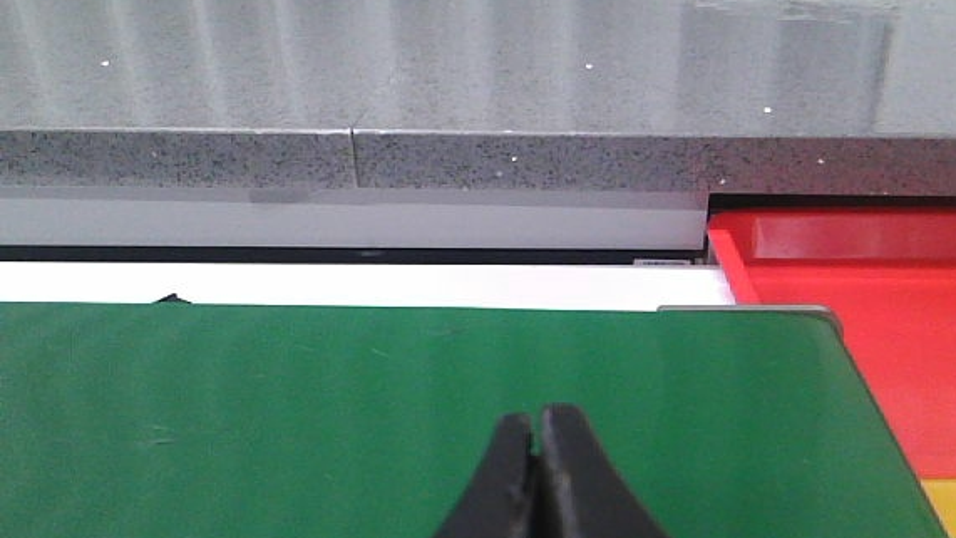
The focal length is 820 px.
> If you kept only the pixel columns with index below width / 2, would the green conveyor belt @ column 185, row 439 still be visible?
Yes
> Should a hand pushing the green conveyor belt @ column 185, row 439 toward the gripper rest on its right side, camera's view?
No
